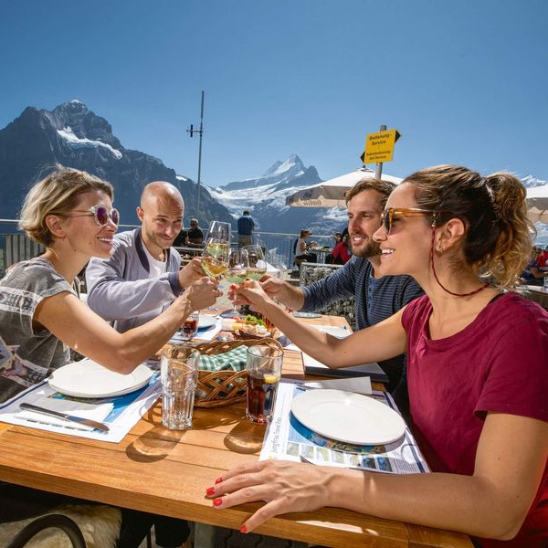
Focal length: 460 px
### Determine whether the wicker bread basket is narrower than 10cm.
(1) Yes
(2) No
(2) No

